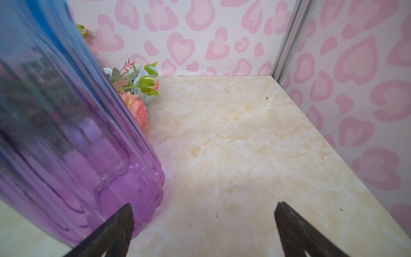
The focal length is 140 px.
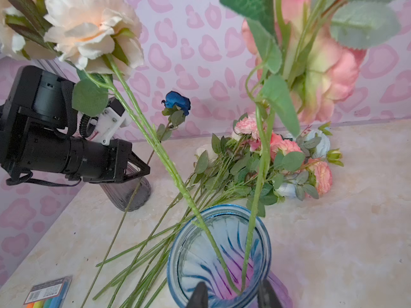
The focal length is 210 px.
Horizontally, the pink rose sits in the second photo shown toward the right.
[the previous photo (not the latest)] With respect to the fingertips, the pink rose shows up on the left side of the frame.
